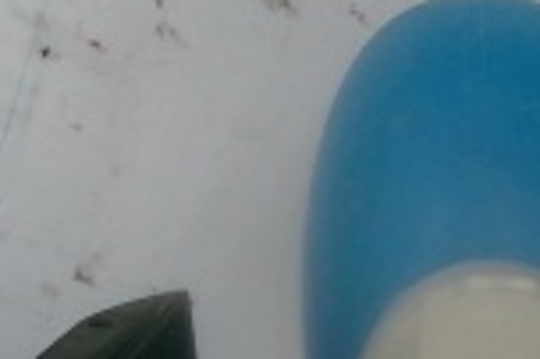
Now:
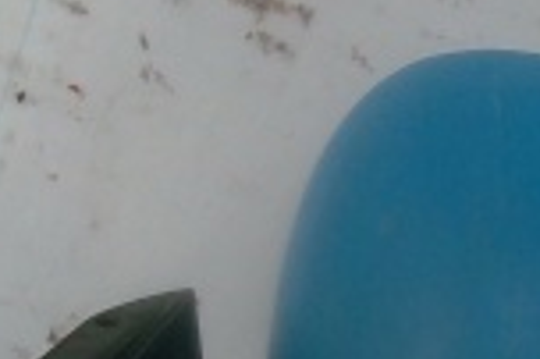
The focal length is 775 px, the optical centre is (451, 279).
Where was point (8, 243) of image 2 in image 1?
[36, 188]
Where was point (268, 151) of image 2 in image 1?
[274, 100]
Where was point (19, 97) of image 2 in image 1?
[44, 53]
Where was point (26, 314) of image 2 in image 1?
[54, 254]
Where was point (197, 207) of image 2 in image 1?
[210, 154]
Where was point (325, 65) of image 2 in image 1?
[325, 21]
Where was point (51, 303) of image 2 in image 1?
[77, 244]
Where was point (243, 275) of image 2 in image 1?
[253, 216]
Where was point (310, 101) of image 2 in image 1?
[313, 54]
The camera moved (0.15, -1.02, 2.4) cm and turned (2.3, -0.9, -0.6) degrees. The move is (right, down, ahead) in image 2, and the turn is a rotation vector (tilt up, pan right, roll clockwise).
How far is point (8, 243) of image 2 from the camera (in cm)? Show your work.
Same point in image 1: (36, 188)
Lens distortion: small
With the camera's turn undone = (36, 188) rotated by (-2.3, 0.9, 0.6) degrees = (54, 216)
Parallax in x = 54 - 8 = 46 px
Pixels from centre = 54 - 451 = -397 px
Depth = (focal length · move right - pixels from centre · move ahead) / parallax = (775 · 0.15 - (-397) · 2.4) / 46 = (116.25 - (-952.8)) / 46 = 1069.05 / 46 = 23.2 cm
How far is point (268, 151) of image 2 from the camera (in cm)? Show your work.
Same point in image 1: (274, 100)
Lens distortion: small
With the camera's turn undone = (274, 100) rotated by (-2.3, 0.9, 0.6) degrees = (290, 131)
Parallax in x = 290 - 268 = 22 px
Pixels from centre = 290 - 451 = -161 px
Depth = (focal length · move right - pixels from centre · move ahead) / parallax = (775 · 0.15 - (-161) · 2.4) / 22 = (116.25 - (-386.4)) / 22 = 502.65 / 22 = 22.8 cm
